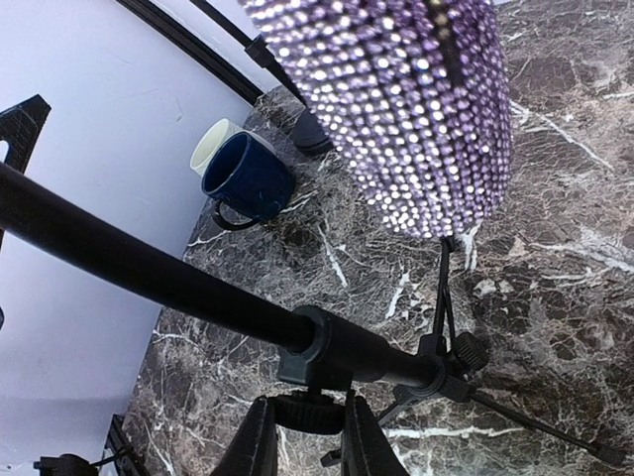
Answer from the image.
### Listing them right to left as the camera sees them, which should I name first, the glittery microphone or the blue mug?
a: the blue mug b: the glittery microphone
b

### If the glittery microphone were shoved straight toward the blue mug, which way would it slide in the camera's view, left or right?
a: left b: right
a

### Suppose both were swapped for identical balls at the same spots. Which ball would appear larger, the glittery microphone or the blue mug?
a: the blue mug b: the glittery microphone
b

